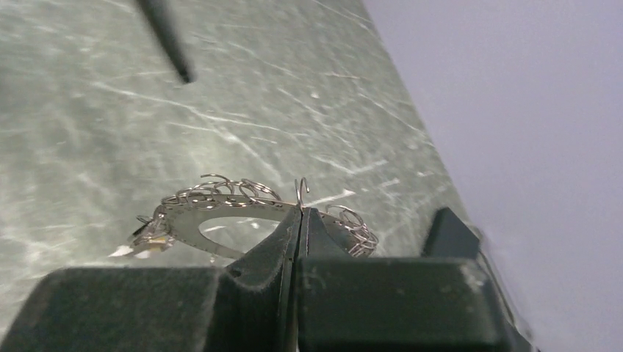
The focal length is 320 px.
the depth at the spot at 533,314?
Roughly 58.5 centimeters
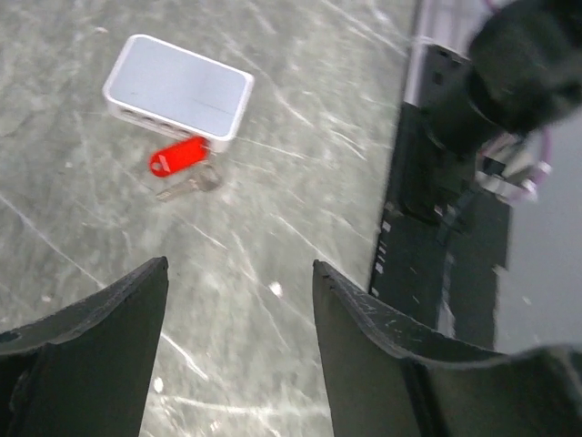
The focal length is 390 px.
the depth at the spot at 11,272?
Roughly 24.6 centimeters
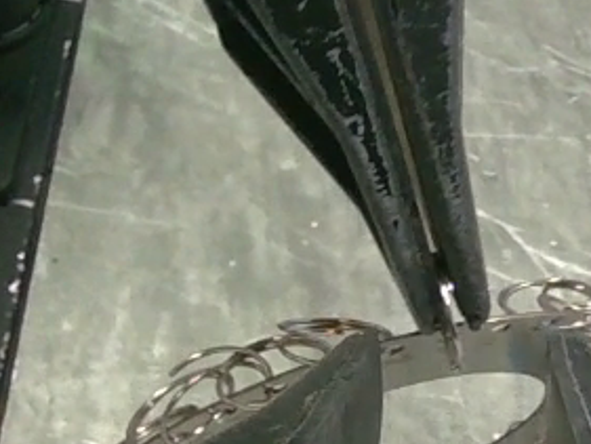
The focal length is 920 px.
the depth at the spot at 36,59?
Roughly 45.7 centimeters
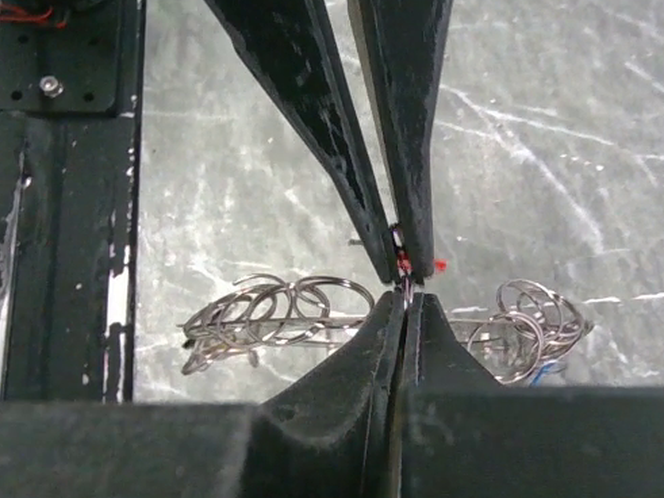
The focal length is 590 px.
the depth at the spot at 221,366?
Roughly 36.8 centimeters
